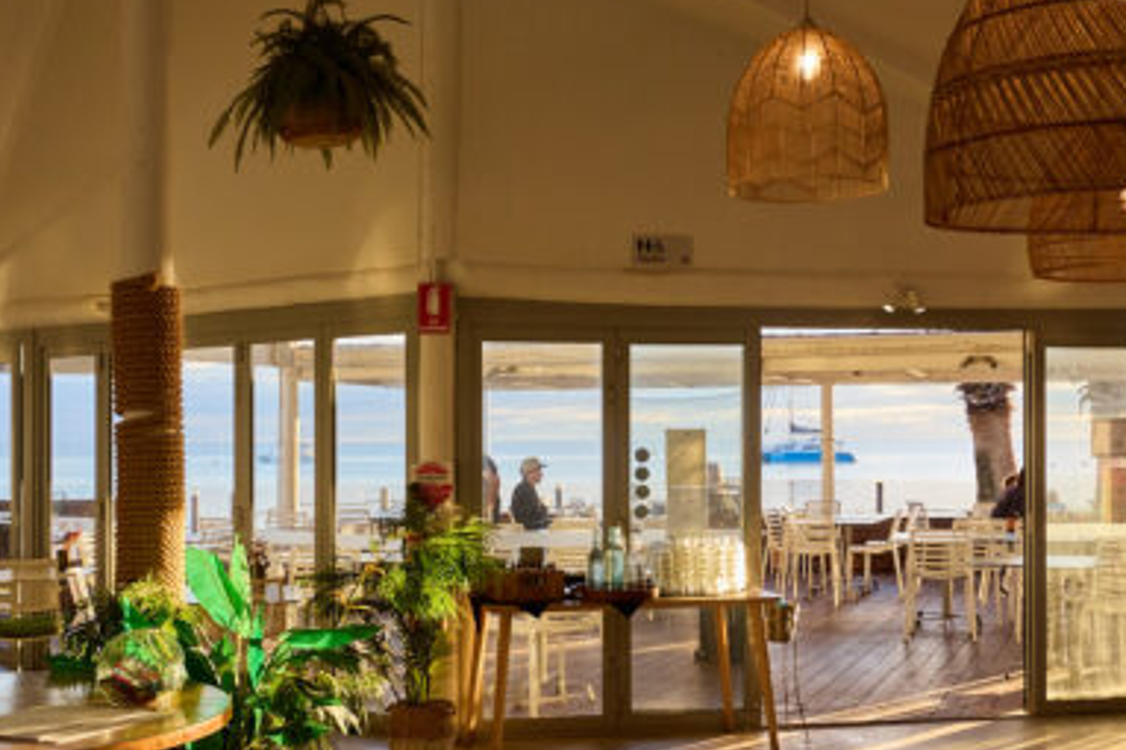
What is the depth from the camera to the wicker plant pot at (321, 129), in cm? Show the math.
Edge pixels: (281, 125), (363, 125)
Actual size parallel to the image plane ~ 33.2 cm
Size in the image = 363 - 281 = 82 px
Focal length ~ 1610 px
Depth = focal length * actual size / size in the image = 1610 * 33.2 / 82 = 651.9 cm
